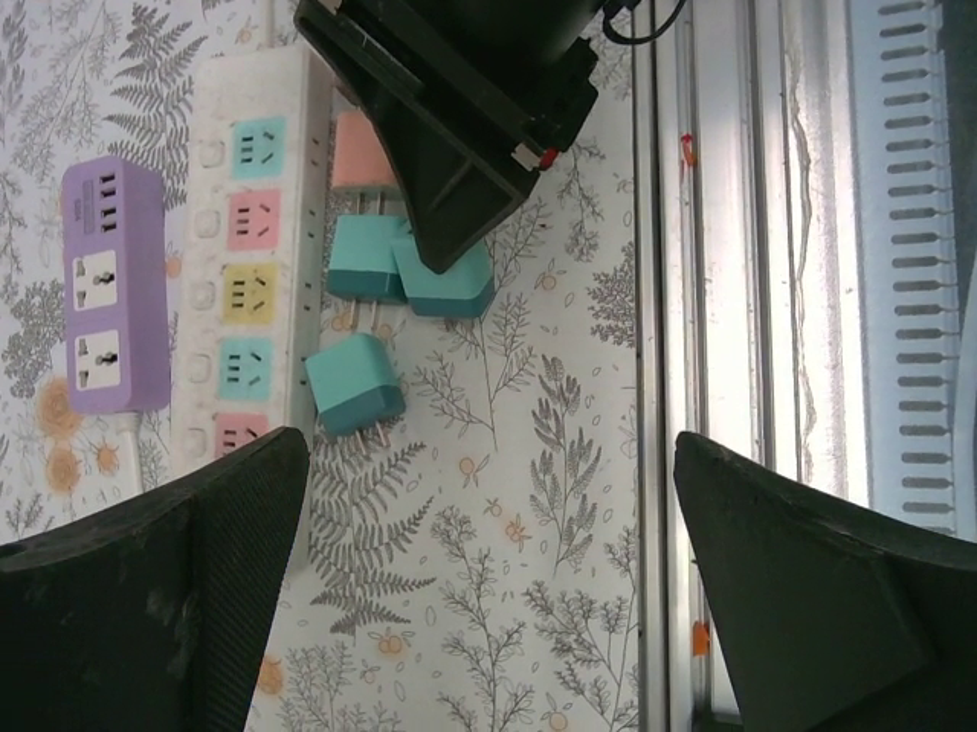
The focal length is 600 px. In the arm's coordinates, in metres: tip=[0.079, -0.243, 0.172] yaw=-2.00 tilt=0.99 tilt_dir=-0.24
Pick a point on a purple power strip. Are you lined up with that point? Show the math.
Purple power strip: at (116, 331)
Spot straight below the gripper: (580, 433)
Gap right in the image ≈ -0.270 m
Gap up in the image ≈ 0.060 m
Image right, in the arm's axes = (cos(yaw), sin(yaw)) = (cos(-2.00), sin(-2.00)) = (-0.416, -0.909)
Image up, in the arm's axes = (-sin(yaw), cos(yaw)) = (0.909, -0.416)
Move = gap right * image right + gap up * image up = -0.270 * (-0.416, -0.909) + 0.060 * (0.909, -0.416) = (0.167, 0.220) m
Goal = tip + move = (0.079, -0.243) + (0.167, 0.220) = (0.246, -0.023) m
Length of the move = sqrt(0.167^2 + 0.220^2) = 0.276 m
Lined up (within 0.02 m)? 0.276 >= 0.02, so no
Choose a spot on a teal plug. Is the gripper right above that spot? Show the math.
Teal plug: at (354, 382)
Spot straight below the gripper: (580, 433)
Gap right in the image ≈ -0.113 m
Gap up in the image ≈ 0.026 m
Image right, in the arm's axes = (cos(yaw), sin(yaw)) = (cos(-2.00), sin(-2.00)) = (-0.416, -0.909)
Image up, in the arm's axes = (-sin(yaw), cos(yaw)) = (0.909, -0.416)
Move = gap right * image right + gap up * image up = -0.113 * (-0.416, -0.909) + 0.026 * (0.909, -0.416) = (0.071, 0.092) m
Goal = tip + move = (0.079, -0.243) + (0.071, 0.092) = (0.150, -0.151) m
Length of the move = sqrt(0.071^2 + 0.092^2) = 0.116 m
Lined up (within 0.02 m)? 0.116 >= 0.02, so no
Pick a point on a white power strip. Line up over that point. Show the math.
White power strip: at (260, 130)
Spot straight below the gripper: (580, 433)
Gap right in the image ≈ -0.173 m
Gap up in the image ≈ 0.172 m
Image right, in the arm's axes = (cos(yaw), sin(yaw)) = (cos(-2.00), sin(-2.00)) = (-0.416, -0.909)
Image up, in the arm's axes = (-sin(yaw), cos(yaw)) = (0.909, -0.416)
Move = gap right * image right + gap up * image up = -0.173 * (-0.416, -0.909) + 0.172 * (0.909, -0.416) = (0.228, 0.086) m
Goal = tip + move = (0.079, -0.243) + (0.228, 0.086) = (0.307, -0.157) m
Length of the move = sqrt(0.228^2 + 0.086^2) = 0.244 m
Lined up already (within 0.02 m)? 0.244 >= 0.02, so no
